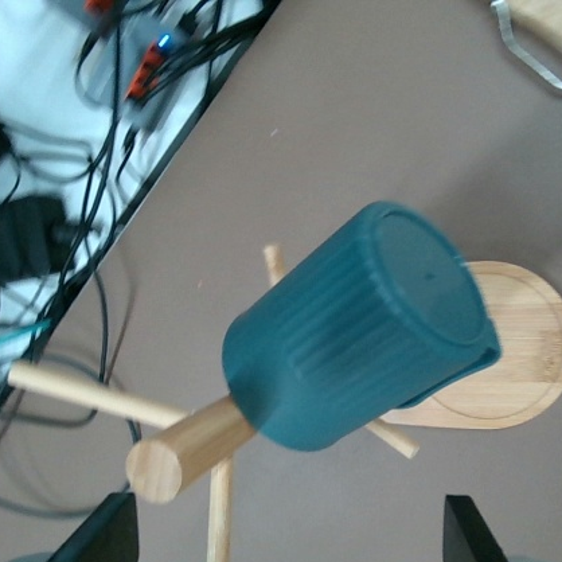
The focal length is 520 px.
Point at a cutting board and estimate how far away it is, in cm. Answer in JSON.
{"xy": [504, 395], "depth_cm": 42.2}
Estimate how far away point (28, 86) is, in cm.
53.6
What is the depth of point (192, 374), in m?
0.515
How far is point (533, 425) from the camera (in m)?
0.428
